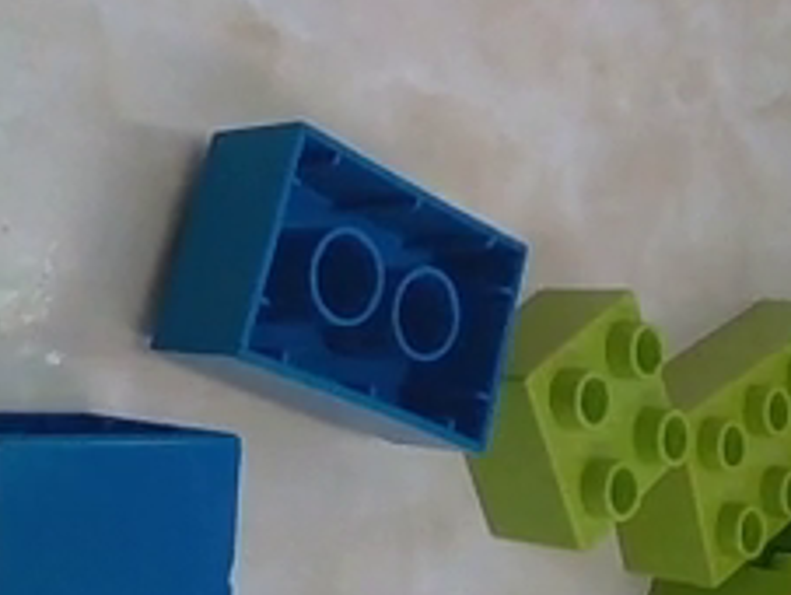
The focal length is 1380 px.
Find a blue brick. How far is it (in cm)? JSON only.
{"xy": [334, 285], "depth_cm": 18.8}
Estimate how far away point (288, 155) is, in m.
0.178
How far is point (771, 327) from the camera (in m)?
0.275
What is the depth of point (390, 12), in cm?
22.5
